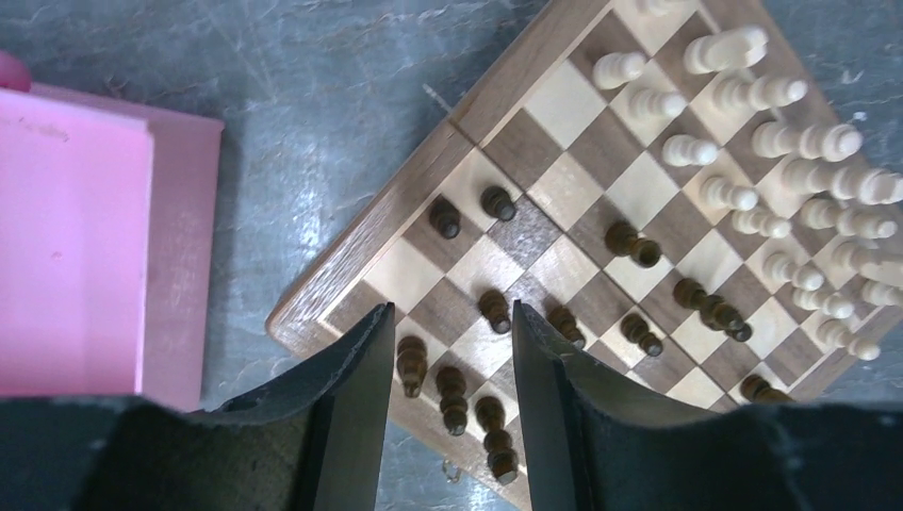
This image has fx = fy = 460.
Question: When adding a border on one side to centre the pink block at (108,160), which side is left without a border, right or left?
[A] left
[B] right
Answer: [B] right

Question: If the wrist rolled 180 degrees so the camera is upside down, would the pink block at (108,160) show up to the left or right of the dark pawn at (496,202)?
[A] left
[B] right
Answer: [B] right

